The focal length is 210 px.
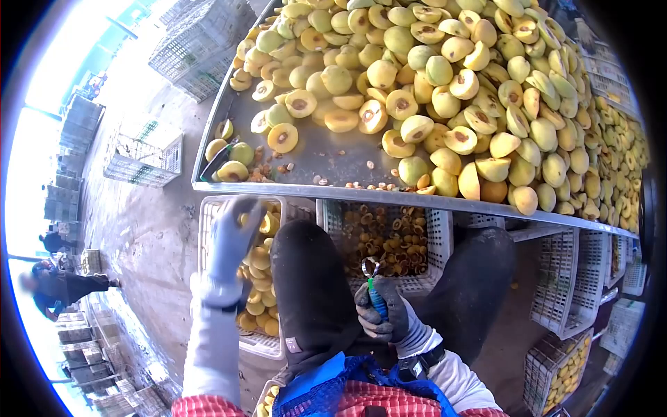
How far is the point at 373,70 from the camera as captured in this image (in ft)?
1.17

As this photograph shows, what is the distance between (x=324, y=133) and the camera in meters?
0.46

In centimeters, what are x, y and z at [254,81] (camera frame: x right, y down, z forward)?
(-23.6, -41.1, 52.9)

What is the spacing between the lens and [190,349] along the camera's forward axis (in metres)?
0.24

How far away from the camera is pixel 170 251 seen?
3.428 feet

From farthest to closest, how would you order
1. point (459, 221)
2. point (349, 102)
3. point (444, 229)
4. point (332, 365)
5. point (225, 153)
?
point (459, 221)
point (444, 229)
point (225, 153)
point (349, 102)
point (332, 365)

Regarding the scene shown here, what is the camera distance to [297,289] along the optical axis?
419mm

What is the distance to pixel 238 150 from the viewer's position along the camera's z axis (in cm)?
45.0

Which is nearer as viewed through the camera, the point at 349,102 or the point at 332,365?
the point at 332,365

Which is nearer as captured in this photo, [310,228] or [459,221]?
[310,228]

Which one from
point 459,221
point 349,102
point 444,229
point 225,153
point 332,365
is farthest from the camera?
point 459,221

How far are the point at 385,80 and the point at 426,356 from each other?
1.667 feet

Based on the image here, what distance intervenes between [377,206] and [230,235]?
23.36 inches

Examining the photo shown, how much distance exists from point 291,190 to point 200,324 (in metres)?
0.29

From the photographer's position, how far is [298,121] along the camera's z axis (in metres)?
0.48

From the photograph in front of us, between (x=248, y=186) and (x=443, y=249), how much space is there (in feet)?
1.67

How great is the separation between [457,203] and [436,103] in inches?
7.78

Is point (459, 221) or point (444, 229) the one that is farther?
point (459, 221)

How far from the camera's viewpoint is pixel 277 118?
0.44 meters

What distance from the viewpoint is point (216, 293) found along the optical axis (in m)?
0.27

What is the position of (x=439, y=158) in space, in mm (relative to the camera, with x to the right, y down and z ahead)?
(194, -104, 340)

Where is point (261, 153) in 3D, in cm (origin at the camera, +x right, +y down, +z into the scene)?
(-16.7, -14.9, 47.9)

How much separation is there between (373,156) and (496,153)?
0.824ft
